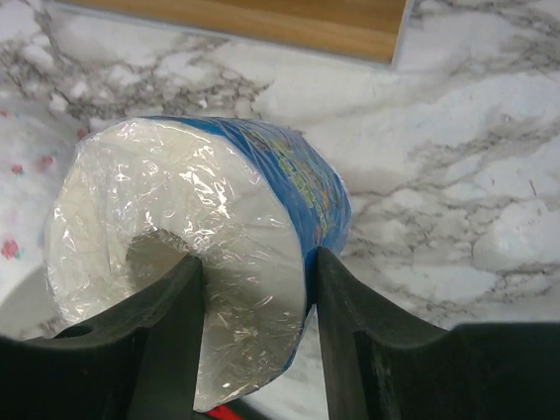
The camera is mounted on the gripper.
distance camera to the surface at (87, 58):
0.330 m.
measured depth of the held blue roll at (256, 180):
0.121 m.
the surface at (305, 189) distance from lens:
0.143 m.
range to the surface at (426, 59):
0.286 m.
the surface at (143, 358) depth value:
0.076 m.
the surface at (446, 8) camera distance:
0.287 m.
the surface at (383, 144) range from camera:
0.287 m.
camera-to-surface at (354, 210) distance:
0.286 m.
